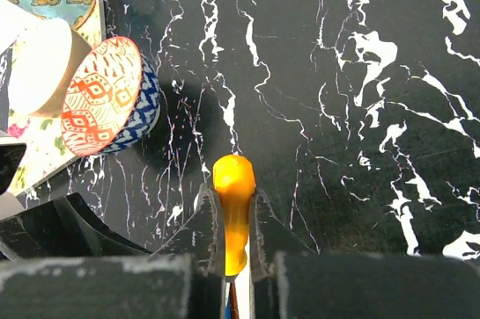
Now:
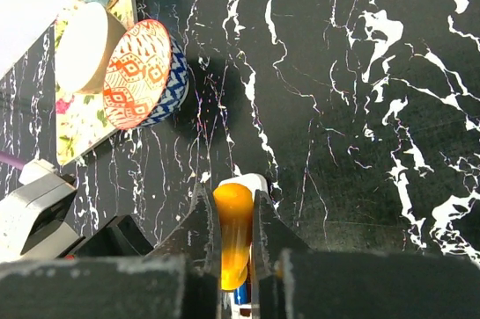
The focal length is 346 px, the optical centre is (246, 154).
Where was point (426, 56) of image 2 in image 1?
[424, 79]
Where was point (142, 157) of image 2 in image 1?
[103, 189]
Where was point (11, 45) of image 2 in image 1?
out of view
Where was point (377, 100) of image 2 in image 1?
[372, 125]
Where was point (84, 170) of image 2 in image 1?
[35, 204]
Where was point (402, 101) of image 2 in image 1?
[401, 126]
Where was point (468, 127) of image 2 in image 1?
[476, 155]
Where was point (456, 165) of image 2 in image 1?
[467, 197]
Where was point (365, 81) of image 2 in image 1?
[358, 105]
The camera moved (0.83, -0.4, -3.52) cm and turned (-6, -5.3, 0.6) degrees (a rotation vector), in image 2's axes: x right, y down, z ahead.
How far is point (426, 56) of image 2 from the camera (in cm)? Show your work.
Same point in image 1: (424, 79)
Lens distortion: small
Corrected for the turn = (424, 79) rotated by (6, 5.3, -0.6) degrees = (472, 32)
Shift in x = 472 - 426 = 46 px
Pixels from centre = 472 - 246 = 226 px
Depth = (focal length × move right - pixels from centre × move ahead) / shift = (346 × 0.83 - 226 × (-3.52)) / 46 = (287.18 - (-795.52)) / 46 = 1082.7 / 46 = 23.5 cm
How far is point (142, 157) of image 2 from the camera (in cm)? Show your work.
Same point in image 1: (103, 189)
Lens distortion: small
Corrected for the turn = (103, 189) rotated by (6, 5.3, -0.6) degrees = (140, 153)
Shift in y = 153 - 157 = -4 px, too small to triangulate
Depth ≈ 42.0 cm
